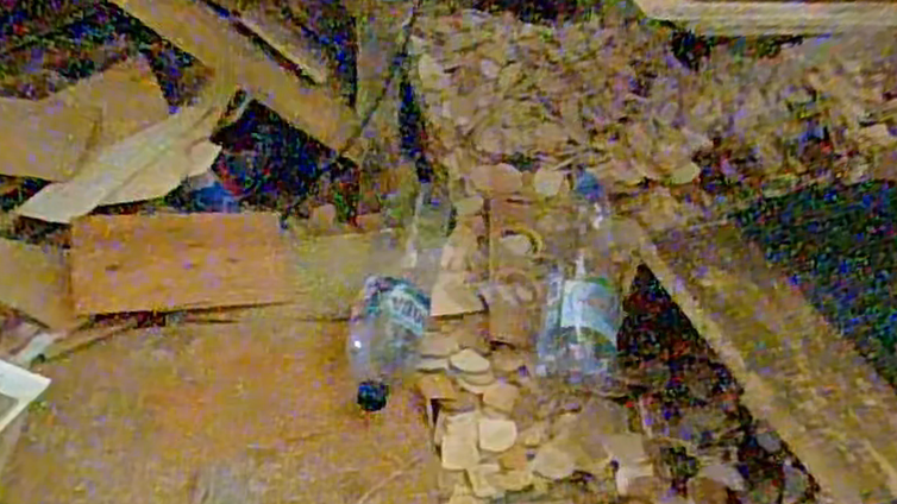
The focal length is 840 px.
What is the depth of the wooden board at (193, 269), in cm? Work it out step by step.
Edge pixels: (70, 266), (290, 255)
Actual size ~ 27.4 cm
Size in the image = sqrt((290 - 70)**2 + (266 - 255)**2) = 220 px
Distance from the camera = focal length * actual size / size in the image = 840 * 27.4 / 220 = 104.6 cm
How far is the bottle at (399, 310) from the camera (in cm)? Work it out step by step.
Edge pixels: (432, 187), (361, 409)
Actual size ~ 27.7 cm
Size in the image = sqrt((432 - 361)**2 + (409 - 187)**2) = 233 px
Distance from the camera = focal length * actual size / size in the image = 840 * 27.7 / 233 = 99.9 cm
